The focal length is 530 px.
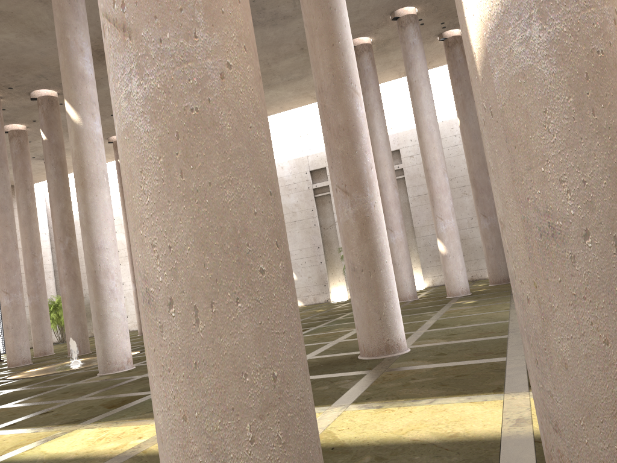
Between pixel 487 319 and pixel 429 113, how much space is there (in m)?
9.87

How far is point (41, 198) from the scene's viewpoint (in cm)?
3655

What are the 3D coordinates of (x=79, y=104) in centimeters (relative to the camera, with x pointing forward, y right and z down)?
(1322, -566, -314)

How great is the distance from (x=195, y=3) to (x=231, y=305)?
56.5 inches

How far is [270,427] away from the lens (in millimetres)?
2391

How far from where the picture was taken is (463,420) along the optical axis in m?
4.70

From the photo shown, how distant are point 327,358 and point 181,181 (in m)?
7.57

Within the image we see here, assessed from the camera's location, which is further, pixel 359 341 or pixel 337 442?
pixel 359 341

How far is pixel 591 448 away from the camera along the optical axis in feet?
8.38

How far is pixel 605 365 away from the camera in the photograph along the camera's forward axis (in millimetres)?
2509

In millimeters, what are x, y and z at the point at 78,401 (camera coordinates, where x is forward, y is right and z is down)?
(9336, -4016, 2963)

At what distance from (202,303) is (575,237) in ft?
5.88

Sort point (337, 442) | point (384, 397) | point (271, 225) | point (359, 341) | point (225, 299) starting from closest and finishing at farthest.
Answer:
point (225, 299) < point (271, 225) < point (337, 442) < point (384, 397) < point (359, 341)

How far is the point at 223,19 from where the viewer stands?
261cm

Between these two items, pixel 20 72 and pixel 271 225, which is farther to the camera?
pixel 20 72

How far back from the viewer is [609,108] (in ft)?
8.45

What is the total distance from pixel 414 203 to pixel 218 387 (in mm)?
26069

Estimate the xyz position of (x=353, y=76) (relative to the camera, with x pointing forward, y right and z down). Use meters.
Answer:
(9.14, 0.77, -2.65)

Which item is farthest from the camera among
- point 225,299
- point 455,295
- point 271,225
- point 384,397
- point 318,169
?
point 318,169

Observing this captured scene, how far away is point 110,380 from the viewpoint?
1150 centimetres

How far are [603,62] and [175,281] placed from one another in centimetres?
229

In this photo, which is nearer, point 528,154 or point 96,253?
point 528,154

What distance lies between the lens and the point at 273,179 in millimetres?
2713
